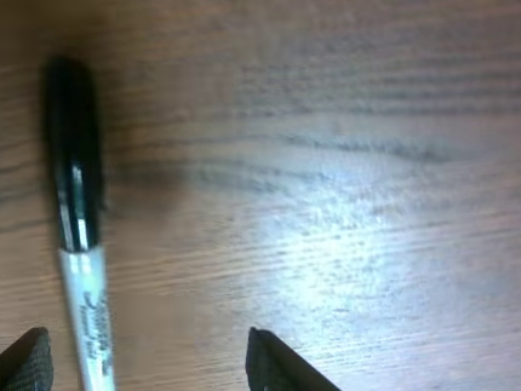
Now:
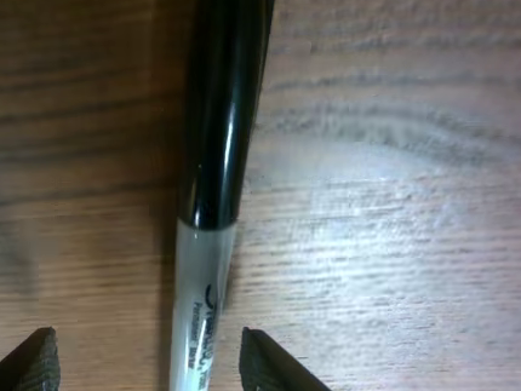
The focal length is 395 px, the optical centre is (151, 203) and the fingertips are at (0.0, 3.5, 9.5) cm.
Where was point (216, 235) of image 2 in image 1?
[86, 256]
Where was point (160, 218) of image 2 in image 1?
[54, 245]
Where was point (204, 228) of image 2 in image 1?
[77, 252]
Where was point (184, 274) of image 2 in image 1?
[73, 286]
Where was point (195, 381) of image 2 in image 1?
[99, 370]
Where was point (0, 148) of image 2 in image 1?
out of view
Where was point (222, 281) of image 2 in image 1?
[98, 289]
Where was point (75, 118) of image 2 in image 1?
out of view
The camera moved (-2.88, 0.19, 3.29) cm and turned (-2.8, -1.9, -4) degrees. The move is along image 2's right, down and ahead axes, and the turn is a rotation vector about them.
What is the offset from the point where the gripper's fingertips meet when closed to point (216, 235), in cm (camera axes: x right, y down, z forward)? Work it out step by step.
In image 1: (86, 256)
Lens distortion: small
Corrected for the turn = (86, 256) rotated by (2.8, 1.9, 4) degrees = (97, 232)
Parallax in x = 97 - 216 = -119 px
Pixels from centre = 97 - 151 = -54 px
Depth = (focal length * move right - pixels from centre * move ahead) / parallax = (395 * (-2.88) - (-54) * 3.29) / (-119) = (-1137.6 - (-177.66)) / (-119) = -959.94 / (-119) = 8.1 cm
Right of the camera = (x - centre x) * depth / focal length = (216 - 151) * 8.1 / 395 = 1.3 cm
Down from the camera = (y - centre y) * depth / focal length = (235 - 203) * 8.1 / 395 = 0.7 cm
Offset = (right, down, depth) - fingertips = (1.3, 0.7, 8.1) - (0.0, 3.5, 9.5) = (1.3, -2.8, -1.4) cm
Between the fingers? no
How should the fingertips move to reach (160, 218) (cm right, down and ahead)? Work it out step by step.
In image 1: (54, 245)
Lens distortion: small
Corrected for the turn = (54, 245) rotated by (2.8, 1.9, 4) degrees = (66, 219)
Parallax in x = 66 - 160 = -94 px
Pixels from centre = 66 - 151 = -85 px
Depth = (focal length * move right - pixels from centre * move ahead) / parallax = (395 * (-2.88) - (-85) * 3.29) / (-94) = (-1137.6 - (-279.65)) / (-94) = -857.95 / (-94) = 9.1 cm
Right of the camera = (x - centre x) * depth / focal length = (160 - 151) * 9.1 / 395 = 0.2 cm
Down from the camera = (y - centre y) * depth / focal length = (218 - 203) * 9.1 / 395 = 0.3 cm
Offset = (right, down, depth) - fingertips = (0.2, 0.3, 9.1) - (0.0, 3.5, 9.5) = (0.2, -3.2, -0.4) cm
Between the fingers? no
